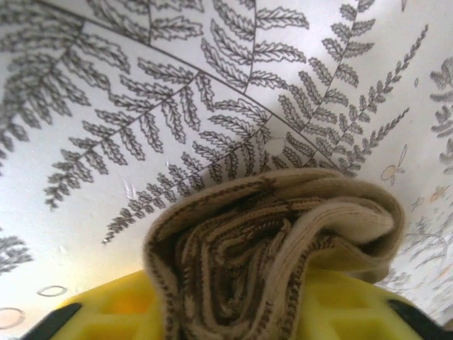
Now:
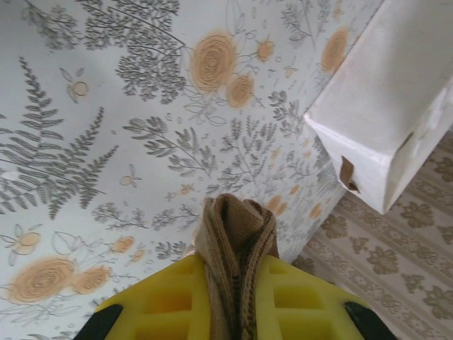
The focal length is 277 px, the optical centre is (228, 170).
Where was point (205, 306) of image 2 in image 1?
on the gripper
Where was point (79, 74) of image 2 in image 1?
out of view
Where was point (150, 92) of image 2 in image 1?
out of view
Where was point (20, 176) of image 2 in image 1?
[285, 149]
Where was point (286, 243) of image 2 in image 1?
out of view
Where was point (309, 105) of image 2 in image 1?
out of view
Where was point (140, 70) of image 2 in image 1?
out of view
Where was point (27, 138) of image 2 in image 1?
[318, 77]
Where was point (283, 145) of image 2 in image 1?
out of view
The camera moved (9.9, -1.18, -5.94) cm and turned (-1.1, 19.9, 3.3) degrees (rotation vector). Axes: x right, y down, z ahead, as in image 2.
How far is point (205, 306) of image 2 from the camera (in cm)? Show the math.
In image 1: it moves with the camera, so can't triangulate
Depth by eye: about 6.5 cm
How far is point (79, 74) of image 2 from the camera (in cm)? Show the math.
In image 1: out of view, so can't triangulate
Depth by eye: about 14.1 cm
